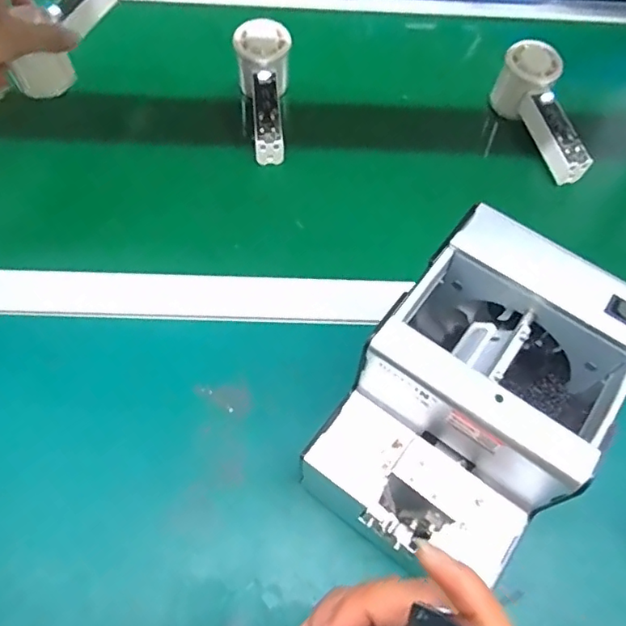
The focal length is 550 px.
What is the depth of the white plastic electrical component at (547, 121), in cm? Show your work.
Edge pixels: (517, 41), (561, 186)
Physical size ≈ 15.5 cm
Size in the image = √((561 - 517)² + (186 - 41)²) = 152 px
Depth = focal length × physical size / size in the image = 550 × 15.5 / 152 = 56.1 cm
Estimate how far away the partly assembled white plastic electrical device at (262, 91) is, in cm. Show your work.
Edge pixels: (262, 18), (262, 165)
Physical size ≈ 15.1 cm
Size in the image = 165 - 18 = 147 px
Depth = focal length × physical size / size in the image = 550 × 15.1 / 147 = 56.5 cm
